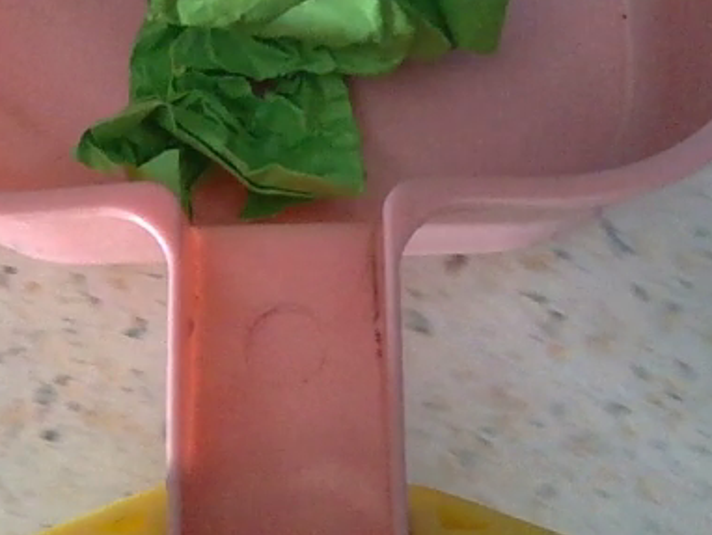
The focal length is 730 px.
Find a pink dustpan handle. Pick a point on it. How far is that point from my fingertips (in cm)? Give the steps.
Where the fingertips would meet: at (291, 530), depth ≈ 9.3 cm
Pink dustpan handle: at (287, 474), depth ≈ 8.0 cm
Ahead = object depth − fingertip depth = 8.0 − 9.3 = -1.3 cm
Right of the fingertips ≈ -0.1 cm
Down from the fingertips ≈ -1.1 cm
Straight-line distance = √(ahead² + right² + down²) = √((-1.3)² + (-0.1)² + (-1.1)²) = 1.7 cm
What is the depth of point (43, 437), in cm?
11.5
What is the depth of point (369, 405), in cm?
8.2
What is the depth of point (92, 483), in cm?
11.3
